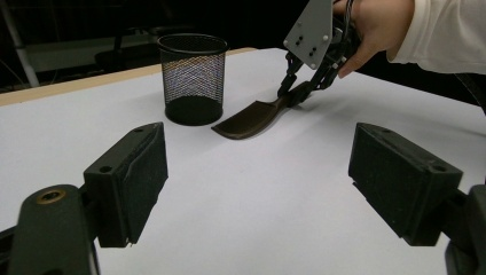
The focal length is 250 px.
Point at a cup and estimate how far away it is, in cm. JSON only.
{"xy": [186, 87], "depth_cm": 30.2}
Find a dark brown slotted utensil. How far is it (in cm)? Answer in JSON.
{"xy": [249, 122], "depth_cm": 34.3}
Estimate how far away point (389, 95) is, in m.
0.488
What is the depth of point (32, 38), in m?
1.447
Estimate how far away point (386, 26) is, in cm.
30.0
